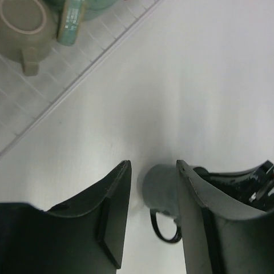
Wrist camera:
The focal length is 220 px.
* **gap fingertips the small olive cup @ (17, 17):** 193 millimetres
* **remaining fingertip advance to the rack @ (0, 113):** 122 millimetres
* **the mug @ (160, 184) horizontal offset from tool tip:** 12 millimetres right
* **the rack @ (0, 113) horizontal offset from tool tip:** 196 millimetres left
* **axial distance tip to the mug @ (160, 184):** 91 millimetres
